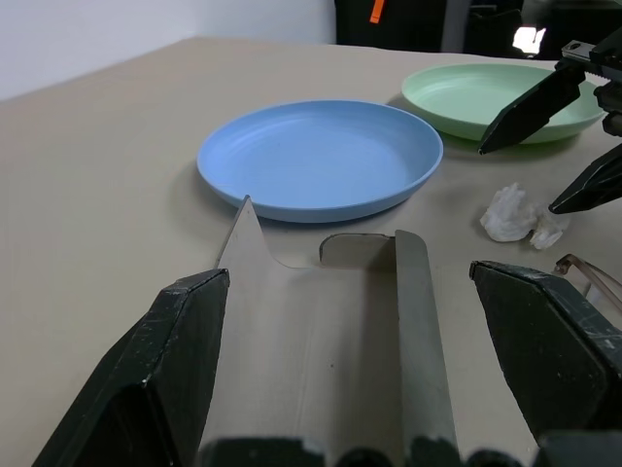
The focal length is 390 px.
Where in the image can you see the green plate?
[486,91]

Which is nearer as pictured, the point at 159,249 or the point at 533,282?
the point at 533,282

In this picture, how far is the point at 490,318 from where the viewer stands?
9.5 cm

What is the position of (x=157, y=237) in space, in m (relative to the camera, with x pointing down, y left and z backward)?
(0.001, 0.099, -0.247)

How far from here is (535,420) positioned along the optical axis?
7.6cm

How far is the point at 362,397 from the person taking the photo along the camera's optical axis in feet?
0.534

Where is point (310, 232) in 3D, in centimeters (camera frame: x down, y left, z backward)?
(-0.2, 0.1, -24.3)

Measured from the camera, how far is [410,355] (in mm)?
141

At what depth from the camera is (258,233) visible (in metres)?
0.219

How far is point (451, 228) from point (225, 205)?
0.153 m

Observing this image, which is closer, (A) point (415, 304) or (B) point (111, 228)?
(A) point (415, 304)

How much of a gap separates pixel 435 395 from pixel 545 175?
8.94 inches

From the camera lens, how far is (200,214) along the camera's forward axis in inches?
10.44

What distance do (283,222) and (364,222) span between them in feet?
0.174

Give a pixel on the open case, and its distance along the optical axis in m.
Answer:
(330, 341), 0.184 m

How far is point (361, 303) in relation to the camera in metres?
0.198

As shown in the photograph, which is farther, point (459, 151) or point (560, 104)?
point (459, 151)

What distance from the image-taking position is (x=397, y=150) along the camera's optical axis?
0.323 m

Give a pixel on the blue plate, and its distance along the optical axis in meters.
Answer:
[321,155], 0.325 meters
